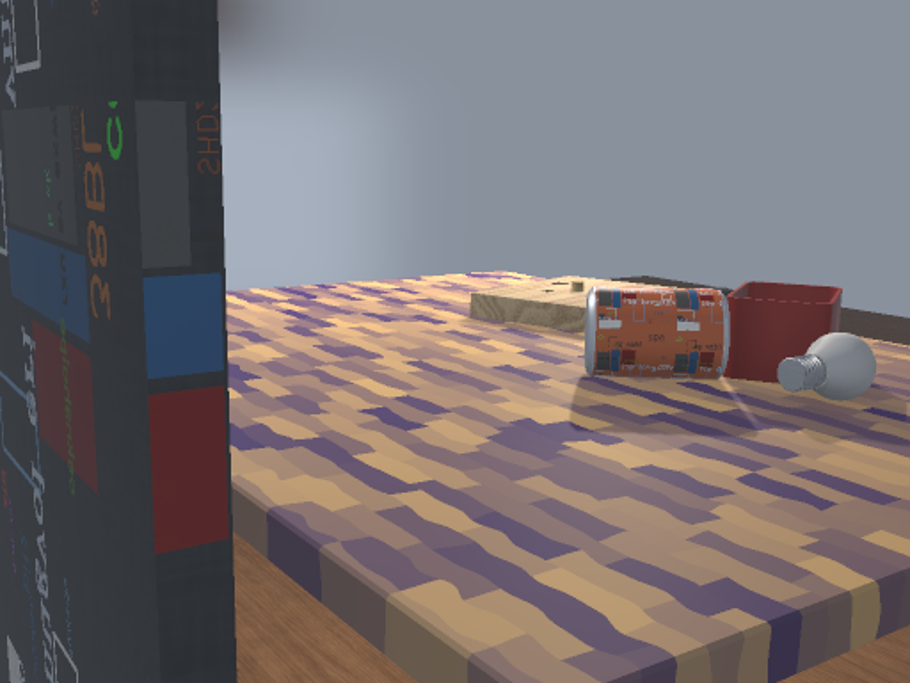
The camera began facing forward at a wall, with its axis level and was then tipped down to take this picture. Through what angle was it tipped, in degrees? 11
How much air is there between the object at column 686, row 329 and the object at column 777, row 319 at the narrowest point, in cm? 0.5
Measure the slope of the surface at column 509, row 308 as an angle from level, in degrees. 89
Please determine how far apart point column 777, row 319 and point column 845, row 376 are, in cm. 8.8
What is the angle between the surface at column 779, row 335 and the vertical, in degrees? 0
